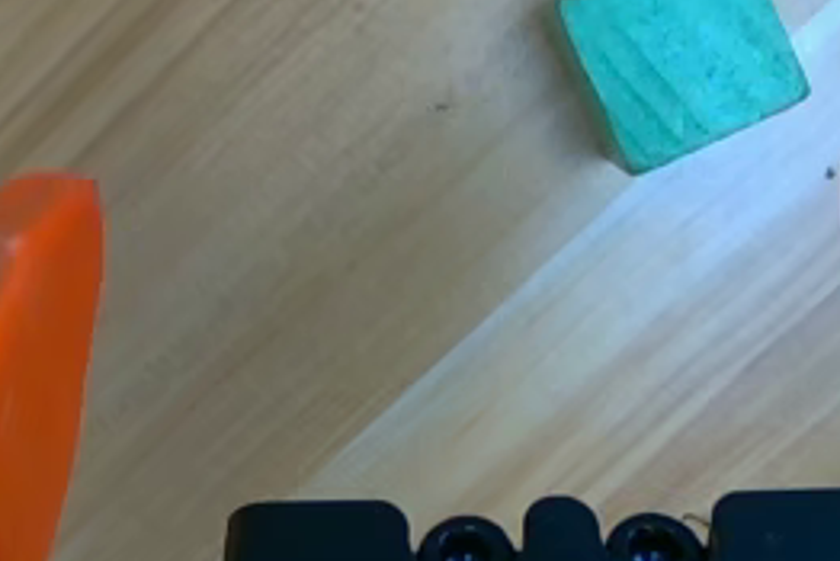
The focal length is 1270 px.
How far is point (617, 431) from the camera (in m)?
0.30
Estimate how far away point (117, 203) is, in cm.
30.5
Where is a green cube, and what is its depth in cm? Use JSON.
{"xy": [681, 46], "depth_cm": 25.6}
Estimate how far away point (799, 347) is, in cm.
29.9
